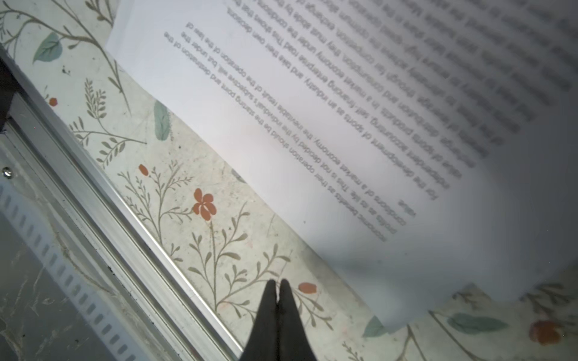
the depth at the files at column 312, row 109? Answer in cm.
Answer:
9.9
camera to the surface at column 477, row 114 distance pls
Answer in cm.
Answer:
8.1
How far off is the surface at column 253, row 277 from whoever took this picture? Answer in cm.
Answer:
13.0
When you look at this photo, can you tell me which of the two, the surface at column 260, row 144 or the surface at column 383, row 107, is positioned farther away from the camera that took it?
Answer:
surface at column 260, row 144
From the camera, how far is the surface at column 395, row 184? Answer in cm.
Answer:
9.5
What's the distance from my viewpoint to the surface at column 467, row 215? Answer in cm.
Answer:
8.9
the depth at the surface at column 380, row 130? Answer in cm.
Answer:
9.2
